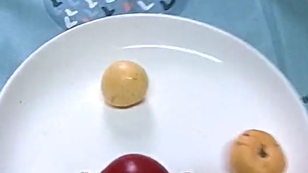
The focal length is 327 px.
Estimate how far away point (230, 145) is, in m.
0.260
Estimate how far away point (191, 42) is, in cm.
30.0
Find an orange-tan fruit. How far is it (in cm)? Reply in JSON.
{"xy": [257, 159], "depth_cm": 22.2}
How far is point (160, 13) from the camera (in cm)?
35.2
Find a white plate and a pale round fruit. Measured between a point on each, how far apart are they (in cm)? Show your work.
White plate: at (49, 133), depth ≈ 25.6 cm
Pale round fruit: at (124, 84), depth ≈ 25.4 cm
Difference across the image ≈ 7.2 cm
Depth difference = 25.6 − 25.4 = 0.2 cm
Distance = √(difference across the image² + depth difference²) = √(7.2² + 0.2²) = 7.2 cm
